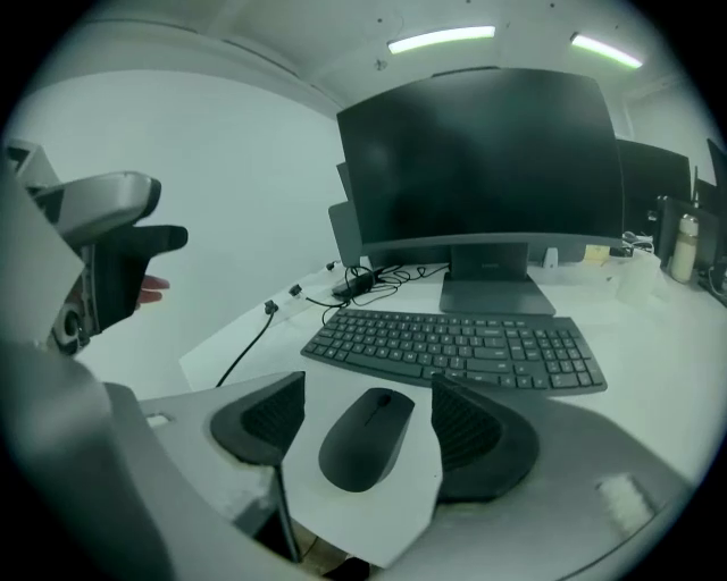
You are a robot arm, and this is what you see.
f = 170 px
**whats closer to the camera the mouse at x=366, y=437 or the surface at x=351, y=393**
the mouse at x=366, y=437

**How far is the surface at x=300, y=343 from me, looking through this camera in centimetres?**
31.2 cm

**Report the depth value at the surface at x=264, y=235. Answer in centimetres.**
120.0 cm

